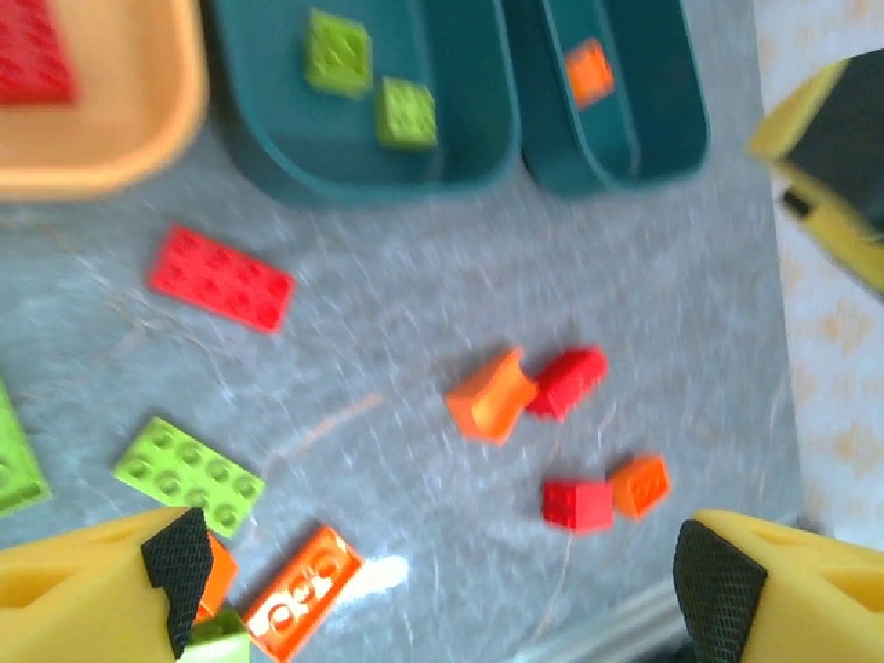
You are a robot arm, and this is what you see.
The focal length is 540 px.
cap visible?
nope
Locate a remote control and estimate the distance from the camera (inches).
no remote control visible
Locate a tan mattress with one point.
can't see any tan mattress
Where in the image can you see a red brick?
(31,57)
